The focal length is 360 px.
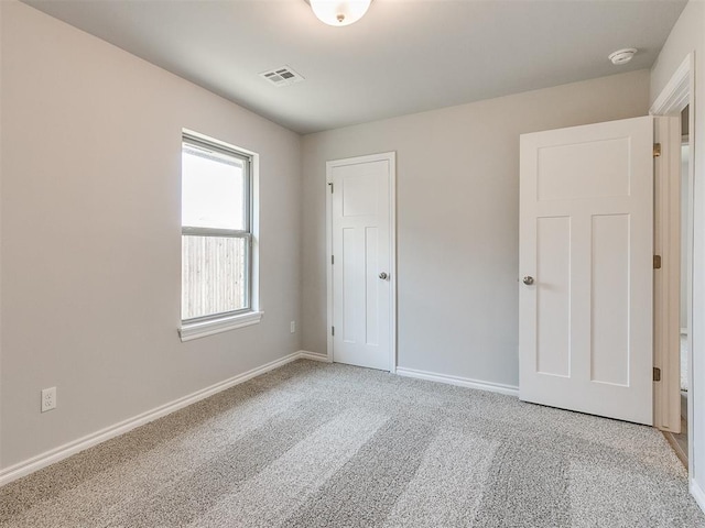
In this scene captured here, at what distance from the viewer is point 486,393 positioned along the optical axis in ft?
9.64

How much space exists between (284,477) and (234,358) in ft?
4.97

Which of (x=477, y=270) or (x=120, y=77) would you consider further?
(x=477, y=270)

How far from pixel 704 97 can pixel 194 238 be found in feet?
10.5

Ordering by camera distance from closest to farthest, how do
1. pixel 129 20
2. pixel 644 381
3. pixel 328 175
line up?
pixel 129 20 → pixel 644 381 → pixel 328 175

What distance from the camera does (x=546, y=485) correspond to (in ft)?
5.71

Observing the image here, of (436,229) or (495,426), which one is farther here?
(436,229)

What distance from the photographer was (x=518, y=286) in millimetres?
2875

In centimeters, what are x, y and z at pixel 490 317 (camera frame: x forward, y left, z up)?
(299, -116, -45)

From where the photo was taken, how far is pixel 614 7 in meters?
1.86

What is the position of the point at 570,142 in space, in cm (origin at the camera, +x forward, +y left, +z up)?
(252, -154, 86)

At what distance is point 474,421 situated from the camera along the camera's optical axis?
7.97ft

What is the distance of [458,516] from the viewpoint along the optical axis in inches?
60.7

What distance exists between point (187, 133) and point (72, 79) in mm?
788

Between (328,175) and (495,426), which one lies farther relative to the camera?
(328,175)

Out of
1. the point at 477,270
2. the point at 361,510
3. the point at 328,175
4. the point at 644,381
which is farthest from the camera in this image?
the point at 328,175

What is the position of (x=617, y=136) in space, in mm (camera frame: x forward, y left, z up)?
(2391, -1773, 851)

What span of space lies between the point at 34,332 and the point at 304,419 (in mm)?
1629

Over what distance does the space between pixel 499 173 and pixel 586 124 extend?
2.15ft

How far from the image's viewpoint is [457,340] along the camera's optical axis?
3.13 m

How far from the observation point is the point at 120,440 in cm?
219

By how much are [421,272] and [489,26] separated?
6.24 ft

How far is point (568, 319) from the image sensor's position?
2.55 metres
